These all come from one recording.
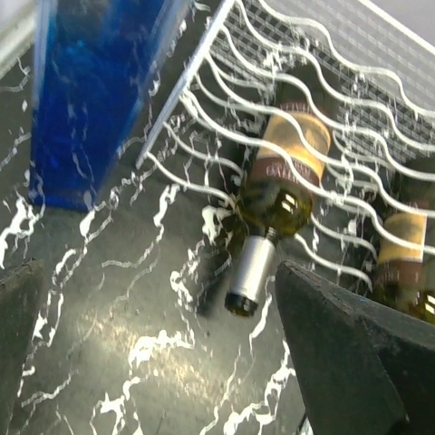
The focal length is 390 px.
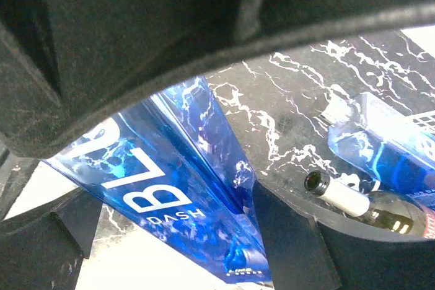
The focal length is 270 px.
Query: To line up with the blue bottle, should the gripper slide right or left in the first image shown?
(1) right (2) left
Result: (2) left
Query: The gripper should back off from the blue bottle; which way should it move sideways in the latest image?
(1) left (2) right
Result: (1) left
